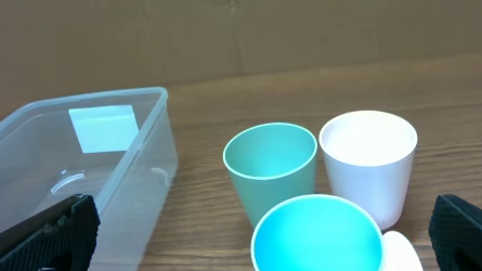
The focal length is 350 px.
If the centre marker had to be moved to sit on the teal bowl at pixel [316, 245], should the marker go left or right? Answer in JSON.
Answer:
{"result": "right"}
Dragging the container at pixel [85, 143] to the left in the image: toward the centre or away from the centre? Answer in JSON.
Answer:
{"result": "away from the centre"}
